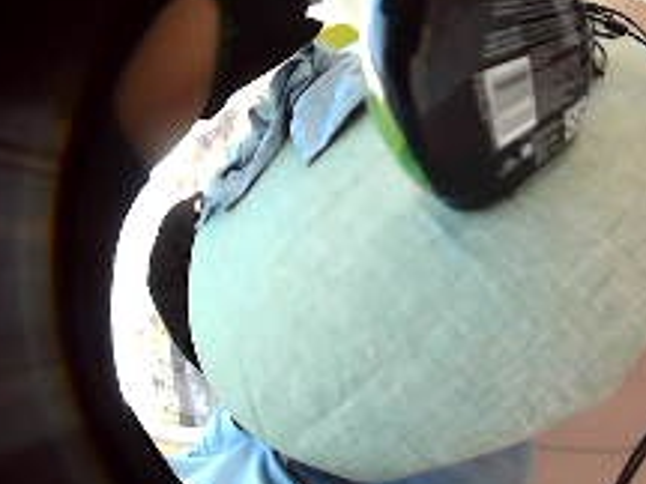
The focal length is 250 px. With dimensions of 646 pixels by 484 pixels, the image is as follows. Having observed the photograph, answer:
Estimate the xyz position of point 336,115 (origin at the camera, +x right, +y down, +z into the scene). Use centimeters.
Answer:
(0.2, -12.7, 24.0)

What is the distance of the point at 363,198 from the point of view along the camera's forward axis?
164 mm

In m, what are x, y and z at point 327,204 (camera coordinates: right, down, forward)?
(0.003, -0.027, 0.186)

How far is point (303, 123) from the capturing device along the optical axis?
0.890 ft

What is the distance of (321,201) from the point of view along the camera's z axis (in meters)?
0.193

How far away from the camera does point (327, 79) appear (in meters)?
0.276

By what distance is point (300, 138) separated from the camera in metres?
0.268

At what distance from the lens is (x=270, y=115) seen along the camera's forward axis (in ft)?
1.099

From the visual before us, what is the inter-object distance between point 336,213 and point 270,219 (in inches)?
3.55

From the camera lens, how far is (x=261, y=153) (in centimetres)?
32.1

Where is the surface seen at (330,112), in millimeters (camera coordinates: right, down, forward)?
(-5, -136, 250)

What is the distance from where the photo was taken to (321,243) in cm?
17.6

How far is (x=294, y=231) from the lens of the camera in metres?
0.203
